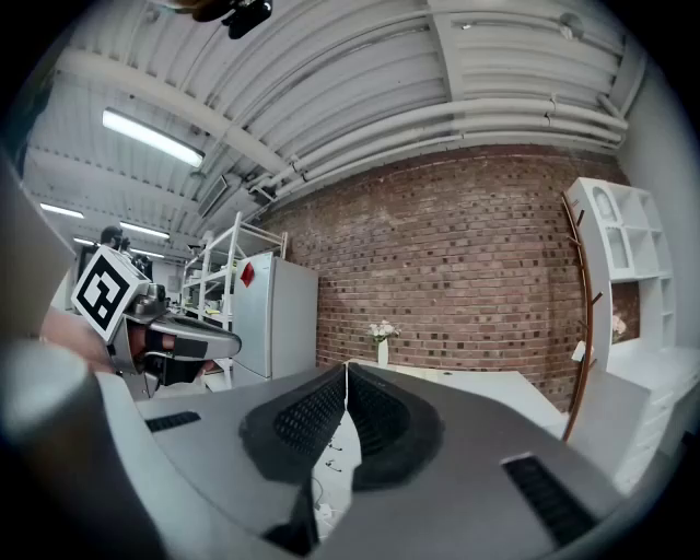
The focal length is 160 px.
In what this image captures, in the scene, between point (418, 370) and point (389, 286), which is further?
point (389, 286)

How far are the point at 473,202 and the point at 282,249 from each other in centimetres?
184.9

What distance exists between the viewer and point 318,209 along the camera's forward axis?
172.5 cm

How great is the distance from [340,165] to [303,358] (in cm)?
176.5

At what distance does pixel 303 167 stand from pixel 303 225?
2.045ft

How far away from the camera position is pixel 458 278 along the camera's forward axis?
1.01 metres

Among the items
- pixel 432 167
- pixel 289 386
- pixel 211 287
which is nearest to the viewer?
pixel 289 386

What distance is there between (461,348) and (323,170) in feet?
6.23

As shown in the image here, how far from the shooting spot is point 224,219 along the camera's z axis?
7.429 feet

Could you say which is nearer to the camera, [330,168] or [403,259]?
[403,259]

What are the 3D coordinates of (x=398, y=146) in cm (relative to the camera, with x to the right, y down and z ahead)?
(43.5, -120.1, 120.1)

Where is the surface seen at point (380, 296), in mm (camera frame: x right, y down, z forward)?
(234, 126, 1263)

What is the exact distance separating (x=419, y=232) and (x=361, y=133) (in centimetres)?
93.3

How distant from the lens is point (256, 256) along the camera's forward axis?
1094 millimetres

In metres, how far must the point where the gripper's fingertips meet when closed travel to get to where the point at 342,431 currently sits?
0.57

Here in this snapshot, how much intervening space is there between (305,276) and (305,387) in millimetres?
1304

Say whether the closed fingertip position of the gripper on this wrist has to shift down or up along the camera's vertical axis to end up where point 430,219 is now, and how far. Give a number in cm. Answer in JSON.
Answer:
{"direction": "up", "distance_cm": 52.8}

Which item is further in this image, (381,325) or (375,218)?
(375,218)

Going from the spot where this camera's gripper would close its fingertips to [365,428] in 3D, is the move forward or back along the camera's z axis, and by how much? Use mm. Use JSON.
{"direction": "back", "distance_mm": 30}

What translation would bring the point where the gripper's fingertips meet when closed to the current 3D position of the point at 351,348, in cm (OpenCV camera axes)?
(2.2, 50.5, 119.7)

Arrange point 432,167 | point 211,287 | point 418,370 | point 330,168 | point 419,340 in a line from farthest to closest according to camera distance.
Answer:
1. point 211,287
2. point 330,168
3. point 432,167
4. point 419,340
5. point 418,370

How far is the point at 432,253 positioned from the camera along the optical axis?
1.12 metres

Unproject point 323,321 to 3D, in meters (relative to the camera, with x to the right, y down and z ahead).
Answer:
(-0.243, 0.368, 1.473)

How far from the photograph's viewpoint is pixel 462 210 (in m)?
1.05

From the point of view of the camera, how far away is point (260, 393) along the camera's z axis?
2.46 inches

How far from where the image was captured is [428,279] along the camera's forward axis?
3.653 feet

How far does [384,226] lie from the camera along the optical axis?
52.37 inches
